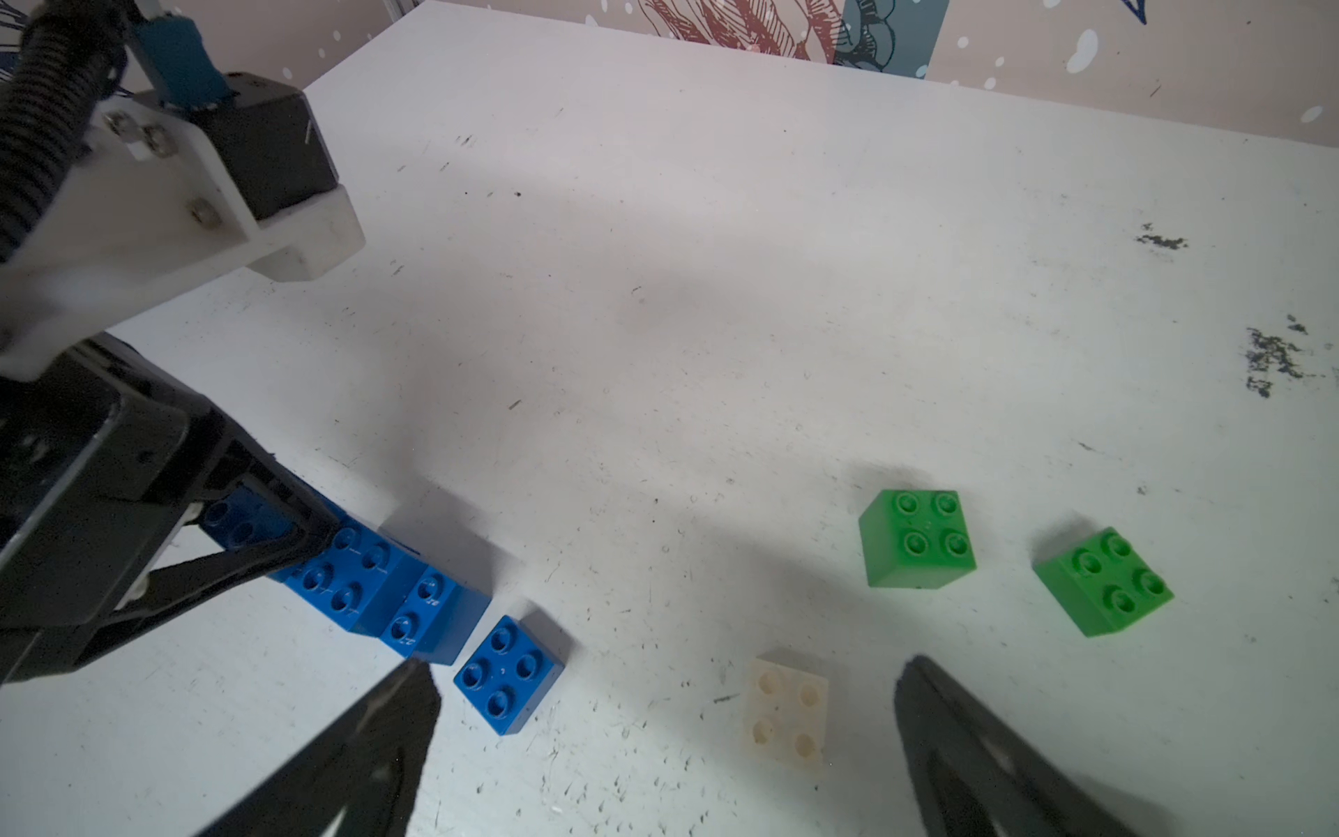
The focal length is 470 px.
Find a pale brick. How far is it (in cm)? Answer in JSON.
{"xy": [789, 715], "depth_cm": 18.5}
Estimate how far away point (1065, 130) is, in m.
0.38
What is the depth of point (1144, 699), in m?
0.20
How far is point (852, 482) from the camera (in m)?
0.25
